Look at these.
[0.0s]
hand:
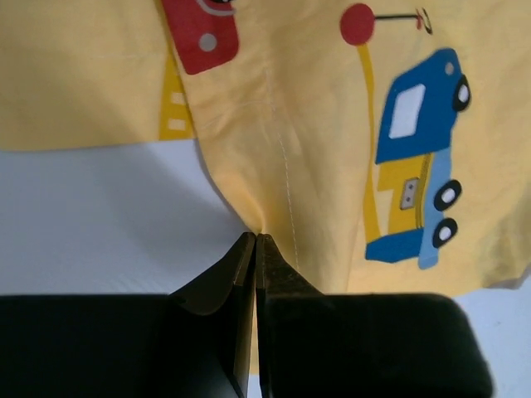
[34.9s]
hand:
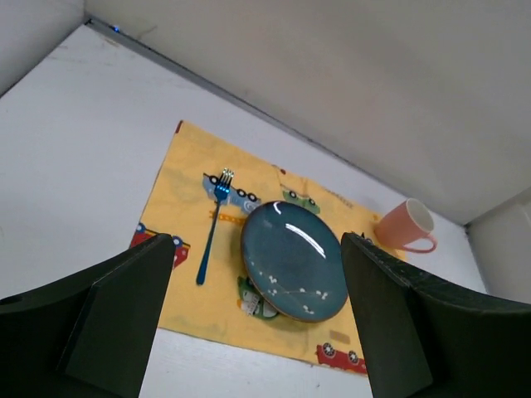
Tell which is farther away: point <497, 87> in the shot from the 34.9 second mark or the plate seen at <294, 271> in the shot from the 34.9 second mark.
It's point <497, 87> in the shot from the 34.9 second mark.
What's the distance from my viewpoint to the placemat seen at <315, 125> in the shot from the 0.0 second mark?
Roughly 137 mm from the viewpoint.
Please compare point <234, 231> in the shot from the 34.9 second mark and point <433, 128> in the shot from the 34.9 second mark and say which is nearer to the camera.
That would be point <234, 231> in the shot from the 34.9 second mark.
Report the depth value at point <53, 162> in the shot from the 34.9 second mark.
That's 432 mm.
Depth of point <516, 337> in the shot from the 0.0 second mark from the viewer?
About 235 mm from the camera.
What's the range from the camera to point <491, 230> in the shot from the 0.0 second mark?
About 197 mm.
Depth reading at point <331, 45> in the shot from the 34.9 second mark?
That's 633 mm.
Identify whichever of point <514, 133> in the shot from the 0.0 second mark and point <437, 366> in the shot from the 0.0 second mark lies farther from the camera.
That would be point <514, 133> in the shot from the 0.0 second mark.
